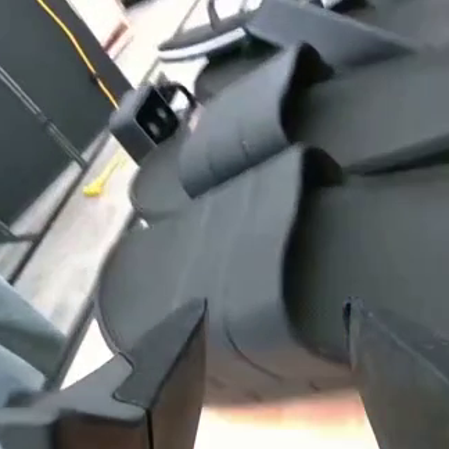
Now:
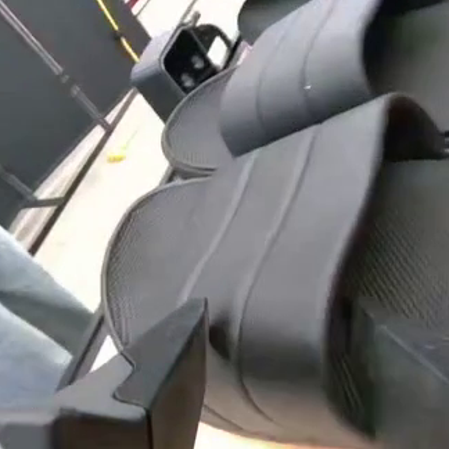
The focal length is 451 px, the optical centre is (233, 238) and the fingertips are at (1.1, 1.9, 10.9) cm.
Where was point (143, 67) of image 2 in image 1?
[119, 118]
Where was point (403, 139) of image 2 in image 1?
[316, 173]
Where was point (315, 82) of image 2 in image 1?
[249, 138]
